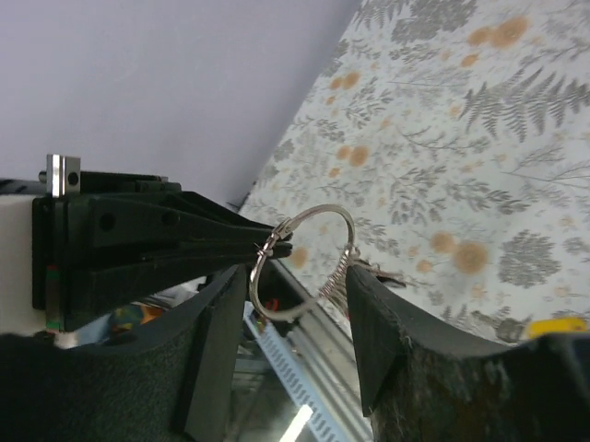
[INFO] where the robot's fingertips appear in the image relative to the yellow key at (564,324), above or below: Above
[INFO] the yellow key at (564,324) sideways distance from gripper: Right: 252 millimeters
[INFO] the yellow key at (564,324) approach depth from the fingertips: 63 millimeters
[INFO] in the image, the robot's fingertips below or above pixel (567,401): Above
